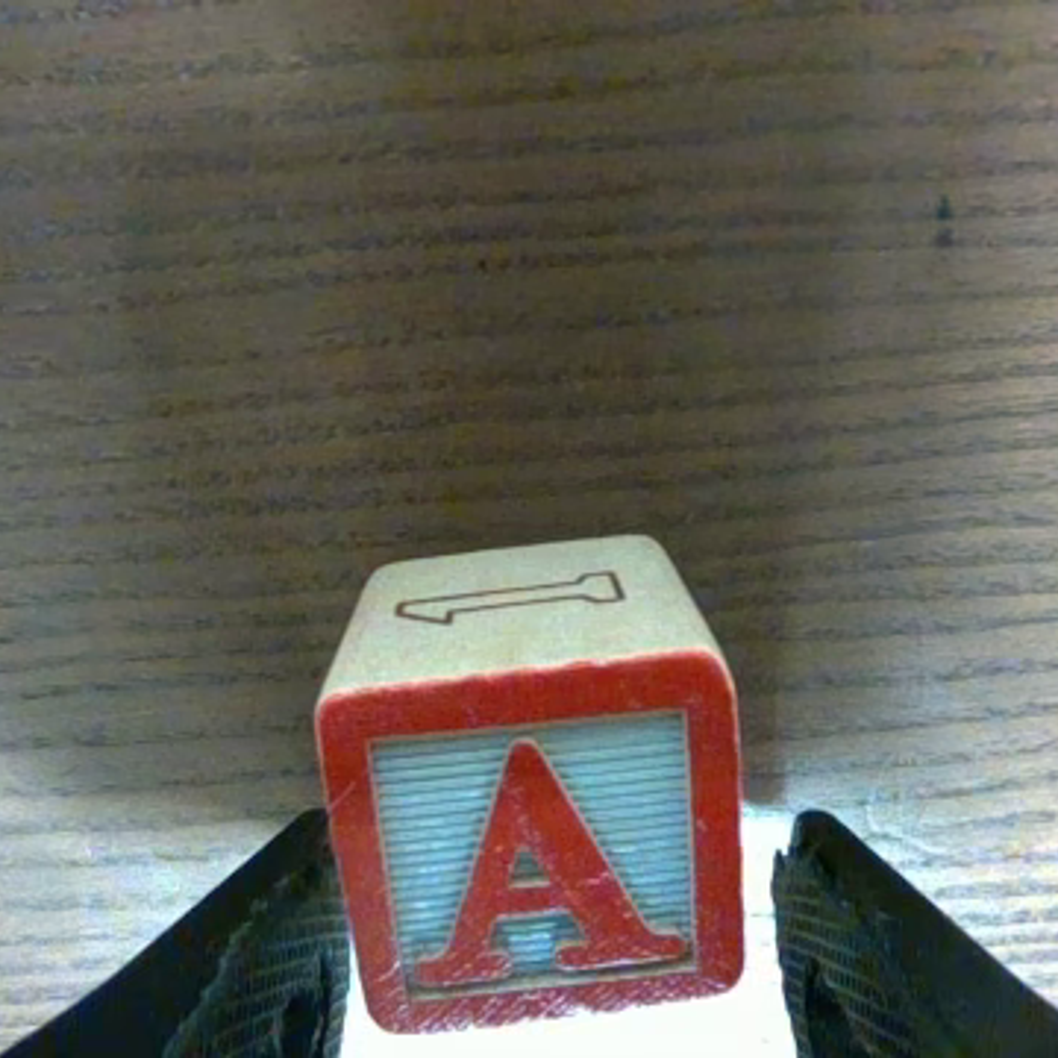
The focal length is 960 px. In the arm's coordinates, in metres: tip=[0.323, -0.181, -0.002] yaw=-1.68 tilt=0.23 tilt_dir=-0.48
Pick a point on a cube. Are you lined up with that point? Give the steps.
Cube: at (527, 780)
Spot straight below the gripper: (548, 868)
Offset right in the image ~ -0.003 m
Offset up in the image ~ 0.021 m
Image right, in the arm's axes = (cos(yaw), sin(yaw)) = (cos(-1.68), sin(-1.68)) = (-0.109, -0.994)
Image up, in the arm's axes = (-sin(yaw), cos(yaw)) = (0.994, -0.109)
Move = offset right * image right + offset up * image up = -0.003 * (-0.109, -0.994) + 0.021 * (0.994, -0.109) = (0.021, 0.001) m
New position = tip + move = (0.323, -0.181) + (0.021, 0.001) = (0.344, -0.180) m
Distance to move = sqrt(0.021**2 + 0.001**2) = 0.021 m
Lined up (within 0.02 m)? 0.021 >= 0.02, so no
